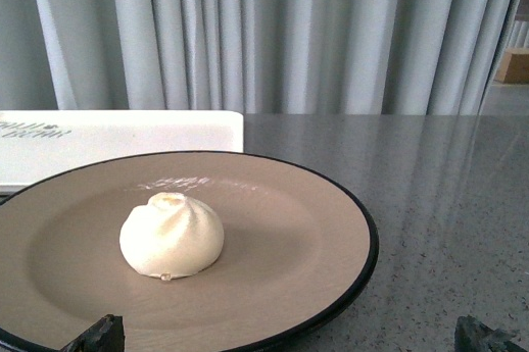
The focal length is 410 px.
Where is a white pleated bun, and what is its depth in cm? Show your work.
Pixel: (172, 236)
Edge pixels: (124, 224), (222, 250)
Span in the image = √((222 - 124)² + (250 - 224)²) = 101 px
Real span ≈ 5.9 cm
Depth = focal length · real span / span in the image = 410 · 5.9 / 101 = 24.0 cm
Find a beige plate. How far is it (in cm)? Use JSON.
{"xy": [308, 222], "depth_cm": 26.0}
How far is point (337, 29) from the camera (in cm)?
61.9
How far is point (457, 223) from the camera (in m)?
0.333
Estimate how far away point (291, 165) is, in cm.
30.3
